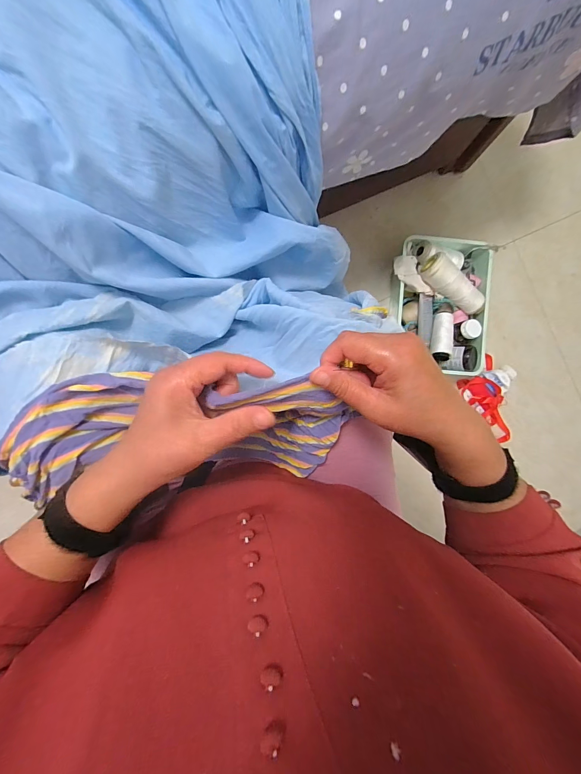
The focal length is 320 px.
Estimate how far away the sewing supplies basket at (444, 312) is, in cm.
76.7
